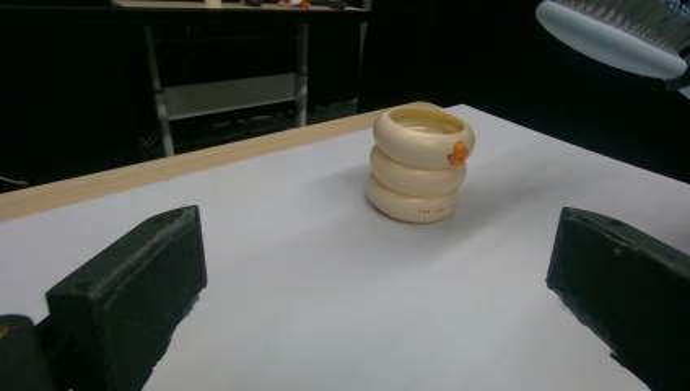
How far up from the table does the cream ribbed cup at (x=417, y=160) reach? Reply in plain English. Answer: It stands 10.0 centimeters high.
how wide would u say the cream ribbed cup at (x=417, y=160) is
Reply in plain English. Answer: Best guess: 9.8 centimeters.
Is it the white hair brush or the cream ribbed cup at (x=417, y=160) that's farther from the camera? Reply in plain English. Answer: That would be the cream ribbed cup.
